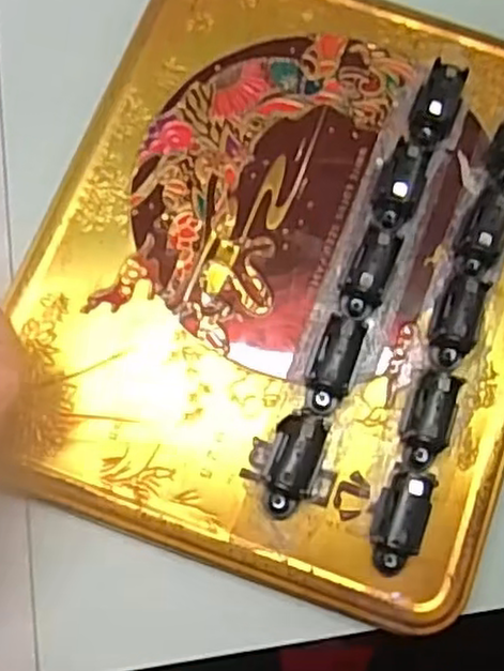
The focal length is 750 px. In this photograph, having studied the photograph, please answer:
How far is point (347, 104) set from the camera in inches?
12.03

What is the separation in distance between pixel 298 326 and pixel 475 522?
0.095 metres

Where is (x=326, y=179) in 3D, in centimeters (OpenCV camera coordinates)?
(3.0, -6.2, 29.6)

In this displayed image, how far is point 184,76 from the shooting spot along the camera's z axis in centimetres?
30.7

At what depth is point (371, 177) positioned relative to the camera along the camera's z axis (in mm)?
295

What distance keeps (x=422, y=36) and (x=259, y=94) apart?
0.075 m

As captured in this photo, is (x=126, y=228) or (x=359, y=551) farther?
(x=126, y=228)

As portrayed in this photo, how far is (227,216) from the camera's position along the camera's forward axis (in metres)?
0.290

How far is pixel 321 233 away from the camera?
0.289 meters

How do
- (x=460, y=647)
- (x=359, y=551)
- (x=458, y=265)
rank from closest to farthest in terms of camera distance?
(x=359, y=551) < (x=458, y=265) < (x=460, y=647)

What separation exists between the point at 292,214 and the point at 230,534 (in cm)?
12.3

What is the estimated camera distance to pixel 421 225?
29.1cm

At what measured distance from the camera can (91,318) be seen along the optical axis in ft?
0.919

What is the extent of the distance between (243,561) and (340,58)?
205mm

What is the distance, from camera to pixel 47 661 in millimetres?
262

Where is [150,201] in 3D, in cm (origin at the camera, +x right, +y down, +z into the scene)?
(-3.9, -5.2, 29.3)

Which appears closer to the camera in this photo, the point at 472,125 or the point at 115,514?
the point at 115,514

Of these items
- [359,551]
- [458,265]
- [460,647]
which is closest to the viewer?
[359,551]

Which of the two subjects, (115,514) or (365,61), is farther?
(365,61)

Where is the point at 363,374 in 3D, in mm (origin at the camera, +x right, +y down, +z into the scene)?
(41, 14, 273)

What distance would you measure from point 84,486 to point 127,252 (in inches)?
3.51

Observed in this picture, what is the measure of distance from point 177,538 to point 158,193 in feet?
0.431

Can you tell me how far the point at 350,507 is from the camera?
260 millimetres
